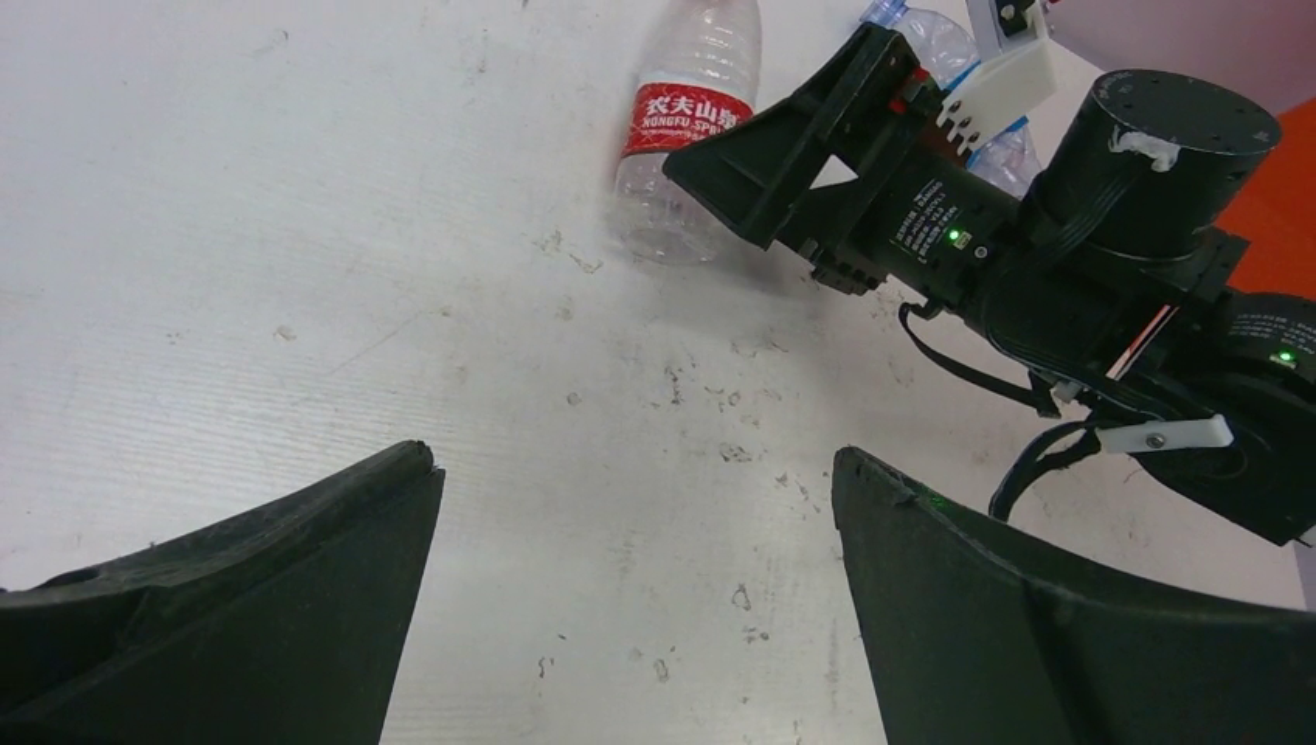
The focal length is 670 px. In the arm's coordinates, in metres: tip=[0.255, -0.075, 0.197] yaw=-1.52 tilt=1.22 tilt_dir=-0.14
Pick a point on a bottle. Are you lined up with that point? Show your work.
Bottle: pixel (697, 93)
Spot straight below the gripper: (460, 520)
Gap right in the picture ~ 0.094 m
Gap up in the picture ~ 0.228 m
Picture right, in the arm's axes = (cos(yaw), sin(yaw)) = (cos(-1.52), sin(-1.52)) = (0.051, -0.999)
Picture up, in the arm's axes = (-sin(yaw), cos(yaw)) = (0.999, 0.051)
Move = gap right * picture right + gap up * picture up = 0.094 * (0.051, -0.999) + 0.228 * (0.999, 0.051) = (0.233, -0.082) m
New position = tip + move = (0.255, -0.075) + (0.233, -0.082) = (0.488, -0.157) m
Length of the move = sqrt(0.233**2 + (-0.082)**2) = 0.247 m
Lined up (within 0.02 m)? 0.247 >= 0.02, so no
